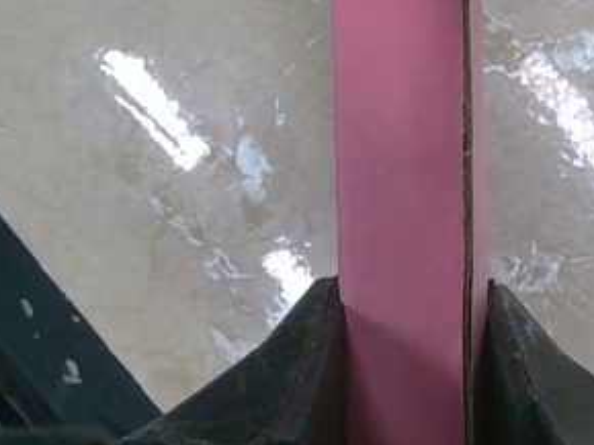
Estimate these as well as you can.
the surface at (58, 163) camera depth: 10.5 in
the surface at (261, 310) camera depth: 10.1 in
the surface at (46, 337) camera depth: 10.6 in
